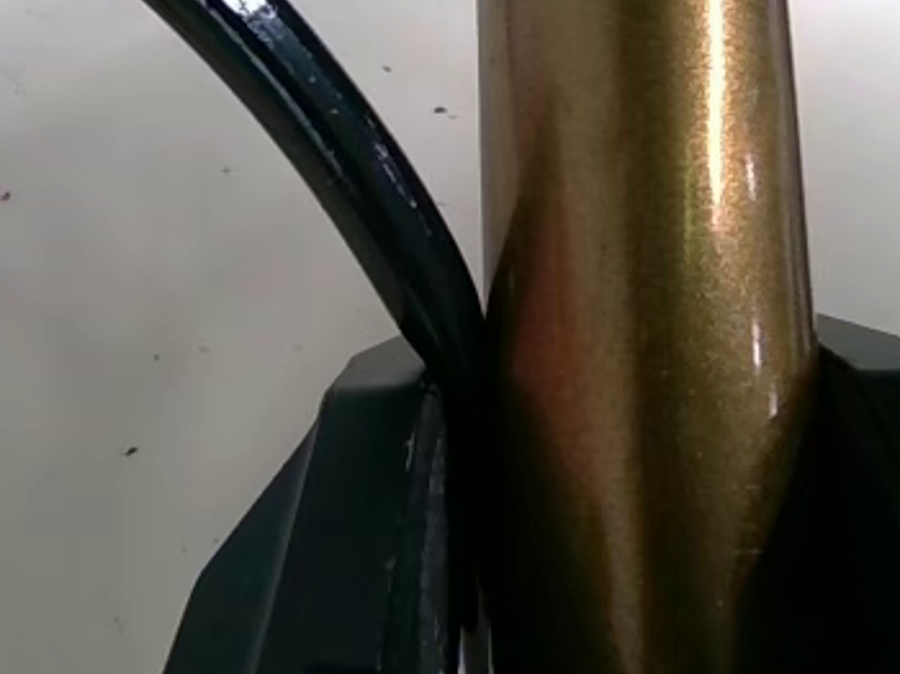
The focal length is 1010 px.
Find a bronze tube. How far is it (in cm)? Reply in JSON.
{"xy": [649, 271], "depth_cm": 7.5}
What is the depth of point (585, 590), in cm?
7.2
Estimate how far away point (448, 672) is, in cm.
7.0
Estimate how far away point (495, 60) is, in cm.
8.7
